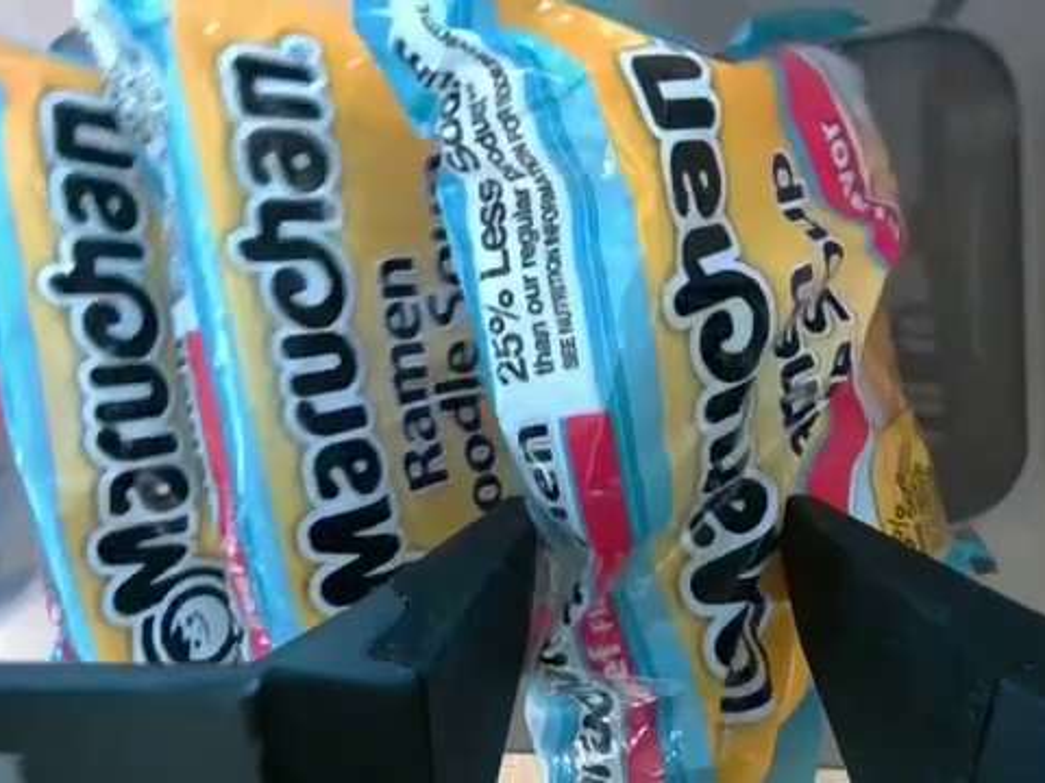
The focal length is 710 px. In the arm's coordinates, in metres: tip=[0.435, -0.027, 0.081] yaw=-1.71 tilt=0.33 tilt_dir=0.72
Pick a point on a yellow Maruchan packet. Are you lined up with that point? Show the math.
Yellow Maruchan packet: pixel (706, 373)
Going straight down, the gripper lands at: (657, 521)
Offset right in the image ≈ 0.009 m
Offset up in the image ≈ 0.025 m
Image right, in the arm's axes = (cos(yaw), sin(yaw)) = (cos(-1.71), sin(-1.71)) = (-0.139, -0.990)
Image up, in the arm's axes = (-sin(yaw), cos(yaw)) = (0.990, -0.139)
Move = offset right × image right + offset up × image up = 0.009 × (-0.139, -0.990) + 0.025 × (0.990, -0.139) = (0.023, -0.012) m
Goal = tip + move = (0.435, -0.027) + (0.023, -0.012) = (0.458, -0.039) m
Distance to move = √(0.023² + (-0.012)²) = 0.026 m
Lined up (within 0.02 m)? 0.026 ≥ 0.02, so no
